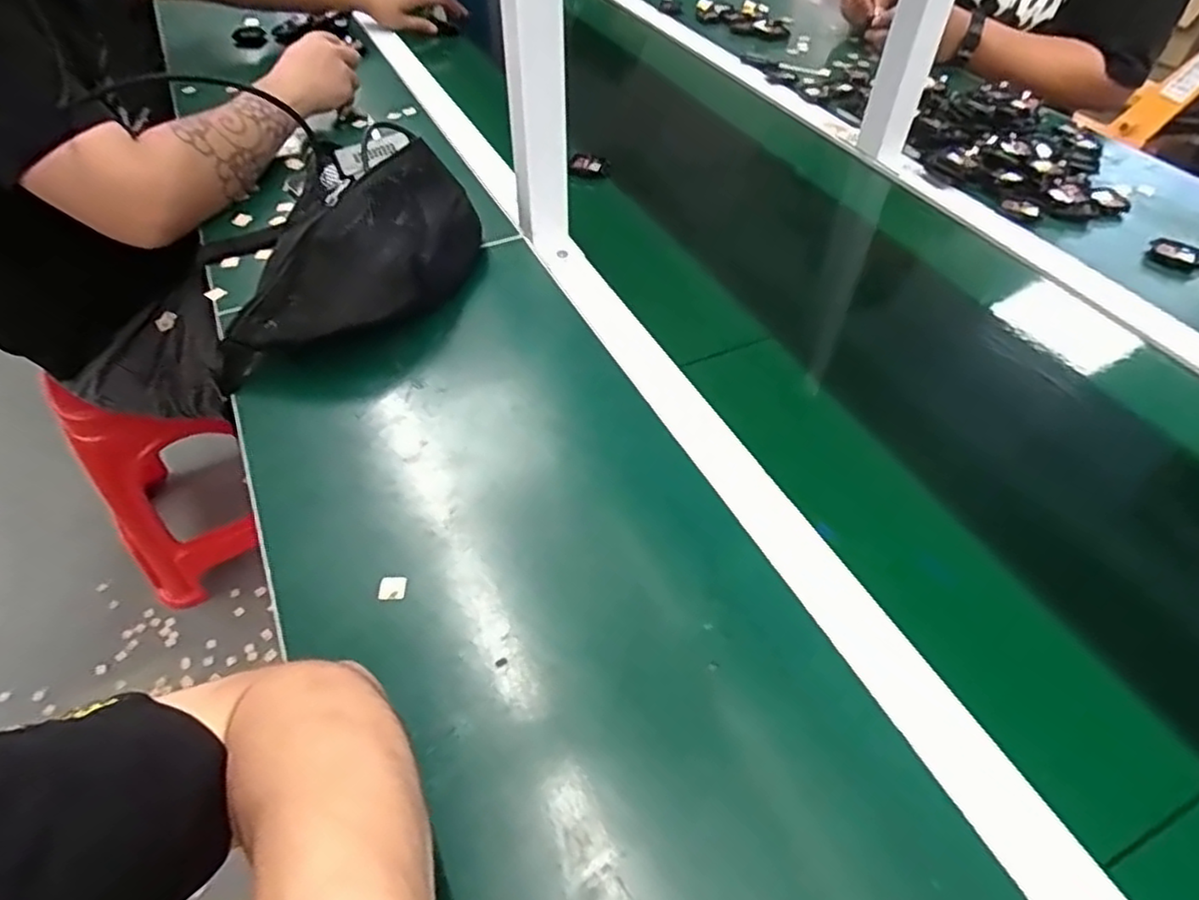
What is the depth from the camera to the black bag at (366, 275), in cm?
60.0
